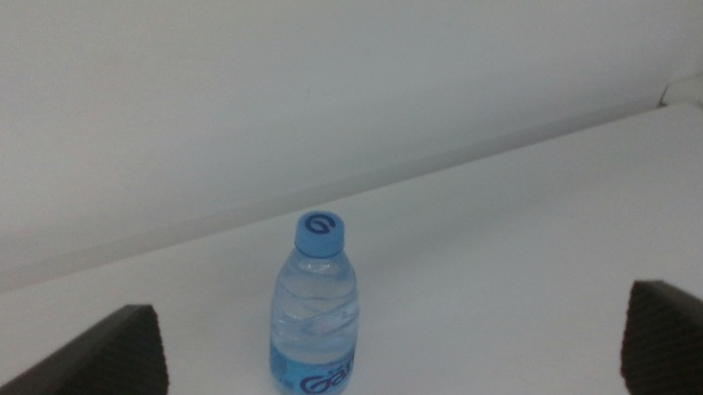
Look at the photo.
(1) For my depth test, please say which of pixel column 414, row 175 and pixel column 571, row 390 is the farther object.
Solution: pixel column 414, row 175
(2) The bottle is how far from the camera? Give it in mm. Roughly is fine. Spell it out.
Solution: three hundred ninety-nine millimetres
